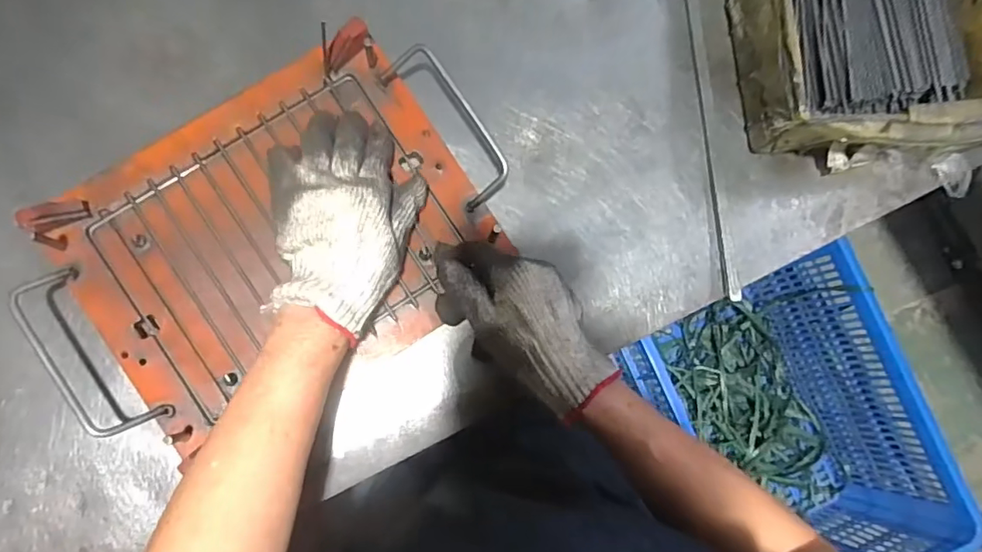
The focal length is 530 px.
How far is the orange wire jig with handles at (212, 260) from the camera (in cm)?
41.6
